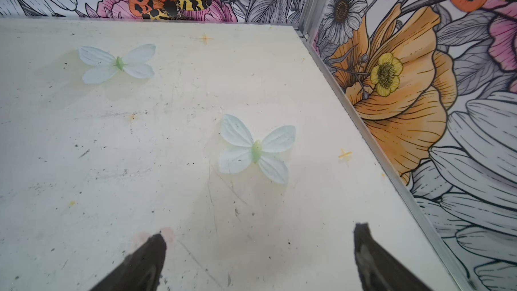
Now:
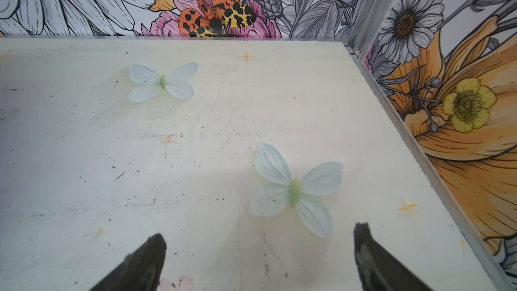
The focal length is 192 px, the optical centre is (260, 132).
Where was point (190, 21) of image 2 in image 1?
[143, 3]
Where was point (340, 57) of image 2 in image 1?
[292, 40]
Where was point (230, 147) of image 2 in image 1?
[196, 120]
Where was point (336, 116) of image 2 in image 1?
[289, 89]
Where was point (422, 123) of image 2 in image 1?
[358, 93]
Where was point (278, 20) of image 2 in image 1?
[233, 4]
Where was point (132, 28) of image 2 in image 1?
[75, 8]
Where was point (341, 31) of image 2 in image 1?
[291, 17]
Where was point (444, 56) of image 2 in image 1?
[369, 36]
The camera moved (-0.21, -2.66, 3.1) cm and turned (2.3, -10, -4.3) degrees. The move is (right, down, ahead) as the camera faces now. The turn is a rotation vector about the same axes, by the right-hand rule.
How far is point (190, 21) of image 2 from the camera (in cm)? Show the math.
Match in image 1: (143, 3)
Lens distortion: small, but non-square pixels can throw off triangulation
Estimated depth ≈ 37.5 cm
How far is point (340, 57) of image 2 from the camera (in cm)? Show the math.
Match in image 1: (292, 40)
Lens distortion: small, but non-square pixels can throw off triangulation
Estimated depth ≈ 35.8 cm
